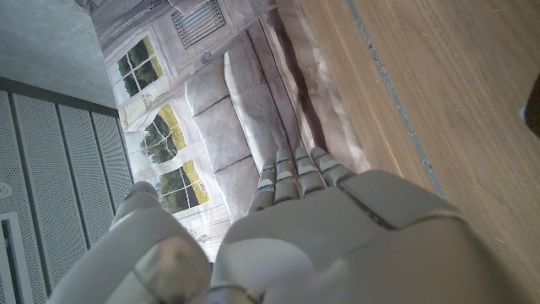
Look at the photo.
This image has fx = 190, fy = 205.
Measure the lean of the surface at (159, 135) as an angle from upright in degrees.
Approximately 23 degrees
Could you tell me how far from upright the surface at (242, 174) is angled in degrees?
Approximately 2 degrees
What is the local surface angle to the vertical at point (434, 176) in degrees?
Approximately 90 degrees
